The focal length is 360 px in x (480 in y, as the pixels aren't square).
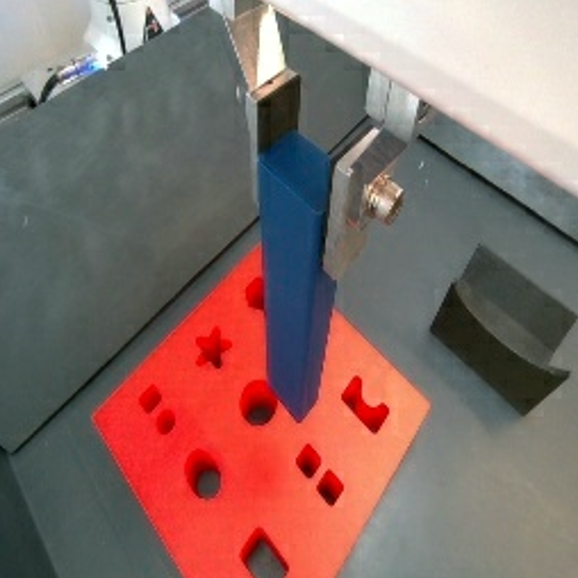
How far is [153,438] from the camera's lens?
1.052 feet

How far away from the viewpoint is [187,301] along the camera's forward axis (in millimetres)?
446

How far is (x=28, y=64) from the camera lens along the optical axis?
66.4cm

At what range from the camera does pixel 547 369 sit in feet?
1.117

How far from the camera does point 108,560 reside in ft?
1.049

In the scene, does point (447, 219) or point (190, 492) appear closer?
point (190, 492)

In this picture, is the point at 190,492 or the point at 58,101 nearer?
the point at 190,492

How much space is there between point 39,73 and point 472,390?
824mm

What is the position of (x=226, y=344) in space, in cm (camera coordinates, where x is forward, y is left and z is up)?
(37.0, 6.5, -4.4)

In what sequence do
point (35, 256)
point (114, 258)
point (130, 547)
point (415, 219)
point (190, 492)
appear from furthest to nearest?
point (415, 219)
point (114, 258)
point (35, 256)
point (130, 547)
point (190, 492)

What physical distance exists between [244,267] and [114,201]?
6.17 inches

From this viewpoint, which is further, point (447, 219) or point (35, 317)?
point (447, 219)

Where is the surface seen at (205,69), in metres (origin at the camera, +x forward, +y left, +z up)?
(0.452, 0.106, 0.210)

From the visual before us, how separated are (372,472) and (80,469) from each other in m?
0.288

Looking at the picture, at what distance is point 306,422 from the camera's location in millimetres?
331

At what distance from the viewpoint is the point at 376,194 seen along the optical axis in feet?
0.380

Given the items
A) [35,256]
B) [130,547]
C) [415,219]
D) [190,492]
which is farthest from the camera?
[415,219]

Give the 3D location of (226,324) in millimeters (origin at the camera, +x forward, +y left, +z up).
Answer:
(374, 66, -28)

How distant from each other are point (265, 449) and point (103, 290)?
0.749 ft

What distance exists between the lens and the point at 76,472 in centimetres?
35.3

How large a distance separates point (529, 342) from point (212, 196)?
0.408m

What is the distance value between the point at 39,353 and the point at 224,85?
0.323m

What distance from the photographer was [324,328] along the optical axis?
0.188 m
